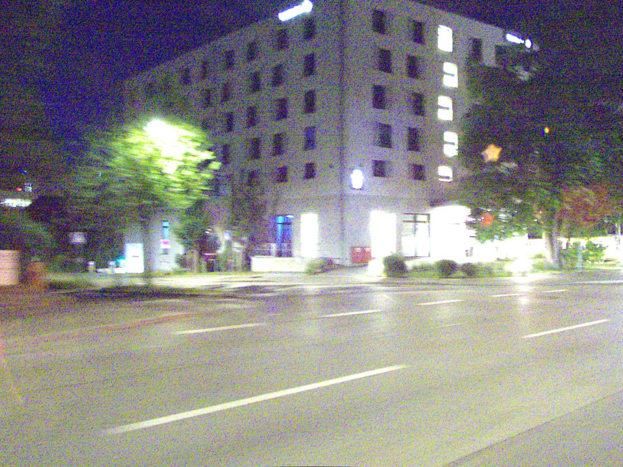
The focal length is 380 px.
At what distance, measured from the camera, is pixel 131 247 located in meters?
46.6

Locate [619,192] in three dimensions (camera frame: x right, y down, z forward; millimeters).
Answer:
(13092, -1669, 16181)

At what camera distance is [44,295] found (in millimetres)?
10667

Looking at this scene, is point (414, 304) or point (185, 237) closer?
point (414, 304)

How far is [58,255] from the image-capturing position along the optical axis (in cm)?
4520

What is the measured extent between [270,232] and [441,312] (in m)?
26.1

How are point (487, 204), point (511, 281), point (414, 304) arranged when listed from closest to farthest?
point (414, 304) → point (511, 281) → point (487, 204)

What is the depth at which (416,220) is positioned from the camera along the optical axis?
31.5 m

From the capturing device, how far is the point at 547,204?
56.5 ft

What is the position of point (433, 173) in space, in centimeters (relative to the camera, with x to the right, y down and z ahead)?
(1017, -479, 3185)

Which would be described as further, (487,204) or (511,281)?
(487,204)

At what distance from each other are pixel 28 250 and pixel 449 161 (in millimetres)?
29908

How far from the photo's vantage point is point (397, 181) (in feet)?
99.4

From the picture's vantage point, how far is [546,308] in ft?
29.0

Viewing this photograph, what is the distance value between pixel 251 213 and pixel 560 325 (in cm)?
2445

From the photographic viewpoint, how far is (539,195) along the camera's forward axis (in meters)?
16.1

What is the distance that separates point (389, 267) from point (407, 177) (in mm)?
12027

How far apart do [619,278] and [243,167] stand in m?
27.6

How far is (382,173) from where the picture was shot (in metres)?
30.0

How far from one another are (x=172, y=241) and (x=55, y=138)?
3096cm

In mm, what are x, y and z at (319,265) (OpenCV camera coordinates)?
(565, 2074, 26093)

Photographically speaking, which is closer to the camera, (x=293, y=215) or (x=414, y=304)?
(x=414, y=304)

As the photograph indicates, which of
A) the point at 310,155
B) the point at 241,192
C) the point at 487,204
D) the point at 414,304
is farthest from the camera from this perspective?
the point at 310,155
